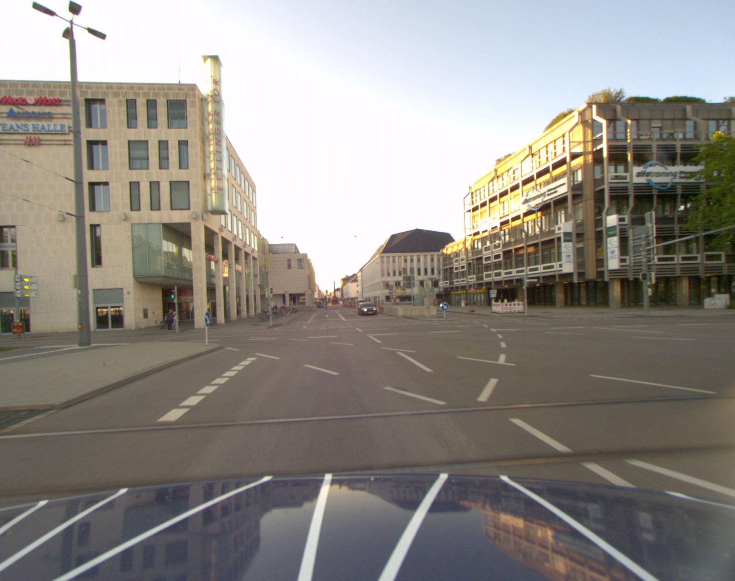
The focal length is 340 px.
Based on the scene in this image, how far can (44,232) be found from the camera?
2551 cm

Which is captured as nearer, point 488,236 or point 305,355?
point 305,355

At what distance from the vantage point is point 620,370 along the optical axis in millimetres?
7891

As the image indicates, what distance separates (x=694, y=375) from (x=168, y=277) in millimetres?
32352

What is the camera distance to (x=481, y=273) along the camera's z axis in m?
57.7

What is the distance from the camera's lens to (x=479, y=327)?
63.3 feet

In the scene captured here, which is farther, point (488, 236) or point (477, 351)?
point (488, 236)

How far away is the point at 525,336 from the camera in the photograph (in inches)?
572

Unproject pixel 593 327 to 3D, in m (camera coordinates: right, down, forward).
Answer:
(10.97, 1.88, 18.27)

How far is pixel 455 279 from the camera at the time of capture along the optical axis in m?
70.4

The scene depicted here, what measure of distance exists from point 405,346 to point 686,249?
4160 cm

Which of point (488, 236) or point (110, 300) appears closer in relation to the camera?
point (110, 300)

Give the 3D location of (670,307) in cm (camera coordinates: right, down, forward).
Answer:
(2803, 175, 3572)

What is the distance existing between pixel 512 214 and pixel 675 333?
1378 inches

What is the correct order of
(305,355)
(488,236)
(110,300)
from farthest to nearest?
(488,236) > (110,300) > (305,355)

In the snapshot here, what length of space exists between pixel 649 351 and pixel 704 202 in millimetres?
34374

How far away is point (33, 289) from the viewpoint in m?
23.0

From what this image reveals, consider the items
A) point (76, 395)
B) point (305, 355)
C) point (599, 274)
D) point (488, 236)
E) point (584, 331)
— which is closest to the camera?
point (76, 395)

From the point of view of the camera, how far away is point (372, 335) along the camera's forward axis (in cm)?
1668

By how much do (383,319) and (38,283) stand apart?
1133 inches

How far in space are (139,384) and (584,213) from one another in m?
42.4

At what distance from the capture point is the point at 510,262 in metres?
52.9

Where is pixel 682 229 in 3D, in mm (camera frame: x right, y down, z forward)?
(26821, -5110, 33232)
